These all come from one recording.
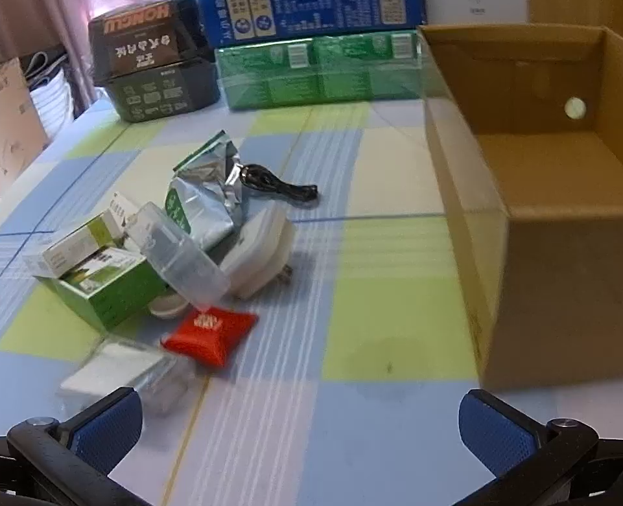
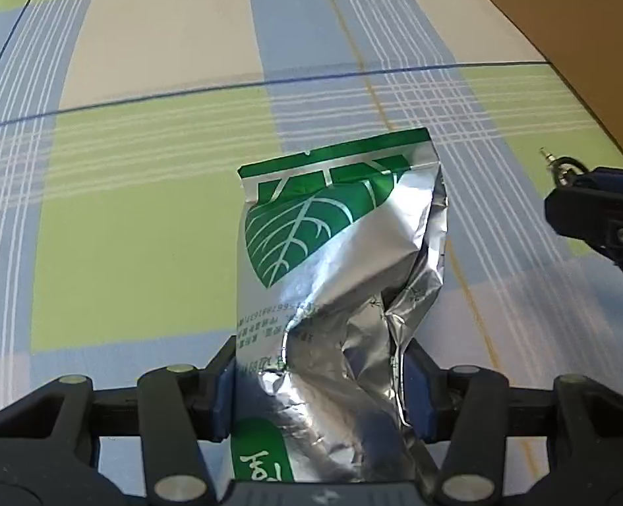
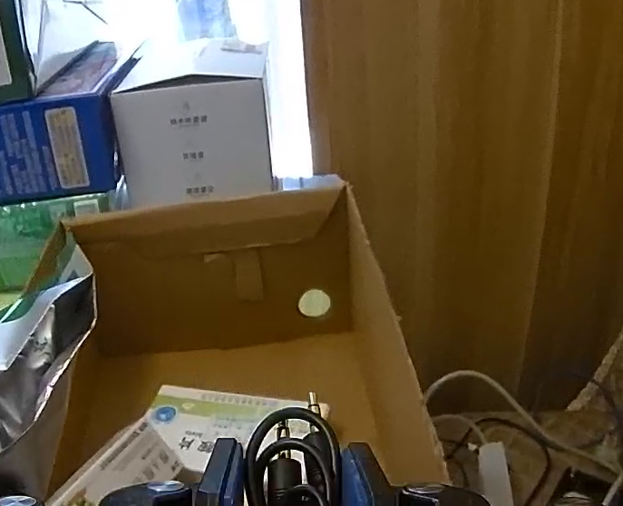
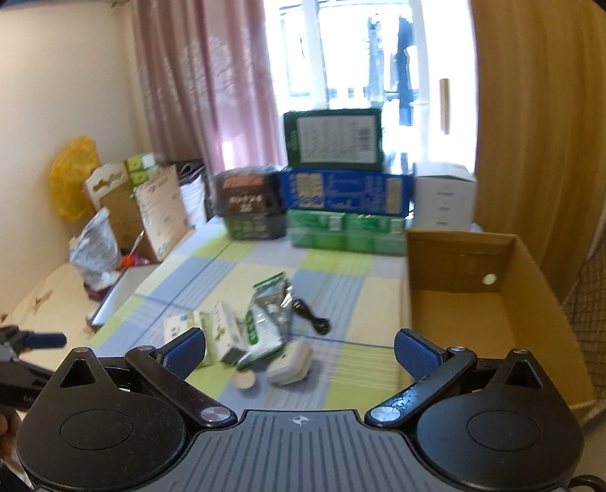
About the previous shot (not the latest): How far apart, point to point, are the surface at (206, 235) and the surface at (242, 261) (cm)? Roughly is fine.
3
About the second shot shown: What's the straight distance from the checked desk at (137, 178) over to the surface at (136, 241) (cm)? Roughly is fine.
4
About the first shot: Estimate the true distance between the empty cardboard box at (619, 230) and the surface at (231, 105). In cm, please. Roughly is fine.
55
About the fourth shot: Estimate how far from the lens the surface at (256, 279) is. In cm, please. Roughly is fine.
60
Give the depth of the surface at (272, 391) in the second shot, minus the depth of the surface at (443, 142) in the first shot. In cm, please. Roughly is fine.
-24
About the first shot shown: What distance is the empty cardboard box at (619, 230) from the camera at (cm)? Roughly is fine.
18
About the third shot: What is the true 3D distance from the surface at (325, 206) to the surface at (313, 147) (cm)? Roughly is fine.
31
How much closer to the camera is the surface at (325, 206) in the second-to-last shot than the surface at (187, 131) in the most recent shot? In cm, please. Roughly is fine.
124
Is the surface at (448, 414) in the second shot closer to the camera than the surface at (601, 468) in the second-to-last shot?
Yep.
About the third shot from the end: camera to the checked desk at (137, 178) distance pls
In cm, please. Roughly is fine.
27
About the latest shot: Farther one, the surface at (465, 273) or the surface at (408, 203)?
surface at (408, 203)
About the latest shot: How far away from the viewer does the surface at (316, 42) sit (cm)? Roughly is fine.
140
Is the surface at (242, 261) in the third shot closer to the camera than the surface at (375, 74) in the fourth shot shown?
Yep.
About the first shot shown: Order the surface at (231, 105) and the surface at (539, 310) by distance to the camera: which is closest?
surface at (539, 310)
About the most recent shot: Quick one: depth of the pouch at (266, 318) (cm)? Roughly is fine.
44
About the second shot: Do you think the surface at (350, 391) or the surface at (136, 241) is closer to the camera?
surface at (350, 391)
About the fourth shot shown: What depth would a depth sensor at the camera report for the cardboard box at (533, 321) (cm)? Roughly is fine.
32
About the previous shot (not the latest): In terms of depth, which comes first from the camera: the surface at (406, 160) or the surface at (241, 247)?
surface at (241, 247)
